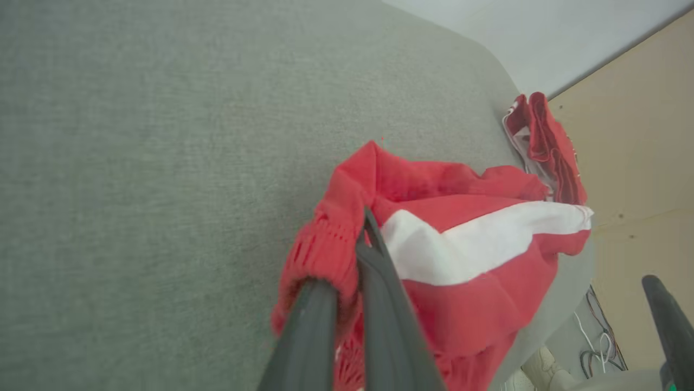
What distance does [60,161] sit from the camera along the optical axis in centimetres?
10.7

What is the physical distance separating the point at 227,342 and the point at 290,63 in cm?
18.9

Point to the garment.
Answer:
(461, 255)

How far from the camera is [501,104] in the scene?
398mm

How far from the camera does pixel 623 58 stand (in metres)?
0.94

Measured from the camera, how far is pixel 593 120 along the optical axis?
1.06 metres

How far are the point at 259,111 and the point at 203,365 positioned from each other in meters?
0.14

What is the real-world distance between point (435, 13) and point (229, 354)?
2.333 feet

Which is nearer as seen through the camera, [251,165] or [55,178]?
[55,178]

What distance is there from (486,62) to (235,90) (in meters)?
0.45

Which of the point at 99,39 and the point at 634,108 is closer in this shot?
the point at 99,39

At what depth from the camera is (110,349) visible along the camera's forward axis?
3.96 inches

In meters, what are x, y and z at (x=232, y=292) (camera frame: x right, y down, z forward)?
(-0.058, 0.042, 0.130)

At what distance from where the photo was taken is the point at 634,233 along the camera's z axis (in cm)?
101.9

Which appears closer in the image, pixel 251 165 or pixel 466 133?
pixel 251 165

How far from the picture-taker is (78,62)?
122 millimetres

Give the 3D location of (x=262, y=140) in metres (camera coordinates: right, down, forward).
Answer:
(-0.053, -0.042, 0.161)

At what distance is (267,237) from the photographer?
14.6 cm
